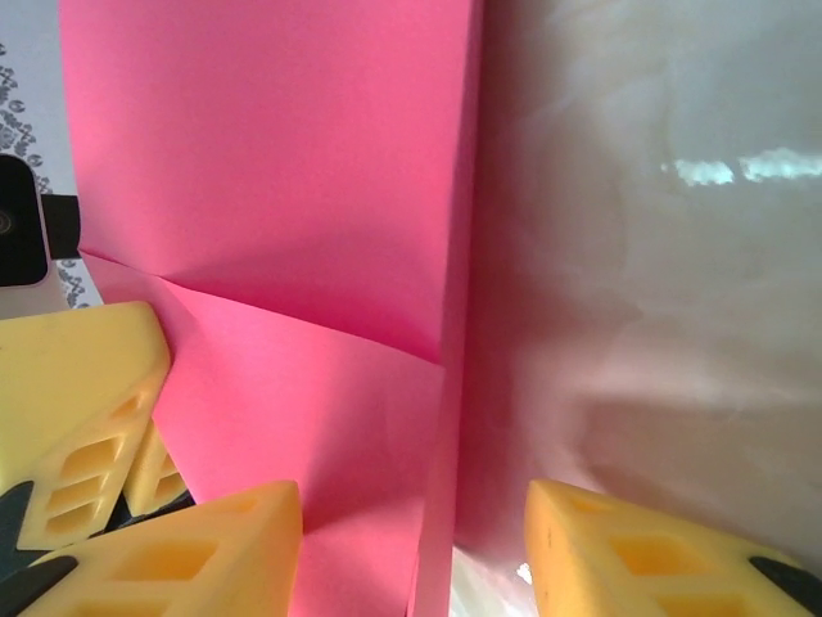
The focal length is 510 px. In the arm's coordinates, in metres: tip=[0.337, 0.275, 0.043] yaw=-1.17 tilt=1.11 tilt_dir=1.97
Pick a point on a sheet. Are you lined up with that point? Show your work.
Sheet: pixel (283, 193)
Going straight down, the gripper lands at: (414, 504)
Gap right in the picture ≈ -0.030 m
Gap up in the picture ≈ 0.052 m
Picture right, in the arm's axes = (cos(yaw), sin(yaw)) = (cos(-1.17), sin(-1.17)) = (0.390, -0.921)
Picture up, in the arm's axes = (-sin(yaw), cos(yaw)) = (0.921, 0.390)
Move = gap right × picture right + gap up × picture up = -0.030 × (0.390, -0.921) + 0.052 × (0.921, 0.390) = (0.036, 0.048) m
New position = tip + move = (0.337, 0.275) + (0.036, 0.048) = (0.373, 0.323) m
Length of the move = √(0.036² + 0.048²) = 0.060 m
Lined up (within 0.02 m)? 0.060 ≥ 0.02, so no
